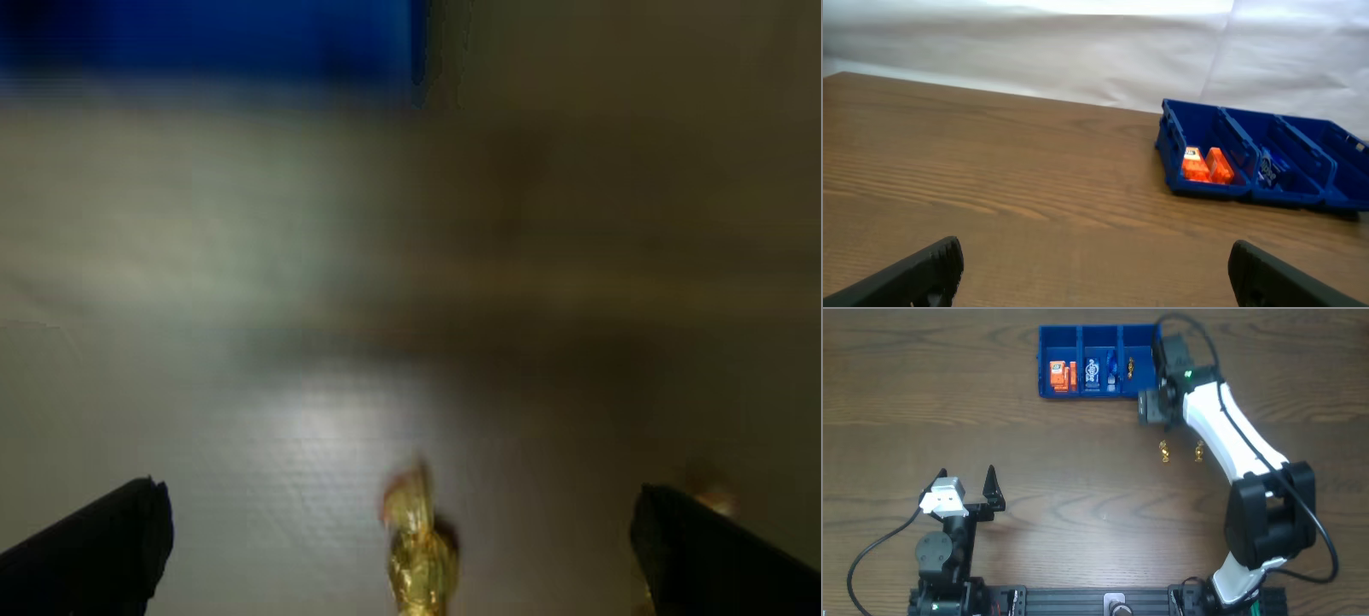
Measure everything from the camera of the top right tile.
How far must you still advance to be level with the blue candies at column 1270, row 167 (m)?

Roughly 0.308m.

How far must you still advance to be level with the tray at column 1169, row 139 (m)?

Roughly 0.303m.

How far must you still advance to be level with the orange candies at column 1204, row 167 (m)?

Roughly 0.284m.

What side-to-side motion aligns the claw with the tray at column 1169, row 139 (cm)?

9.6cm to the right.

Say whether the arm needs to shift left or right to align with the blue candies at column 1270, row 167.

Right.

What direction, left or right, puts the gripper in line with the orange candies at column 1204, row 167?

Right.

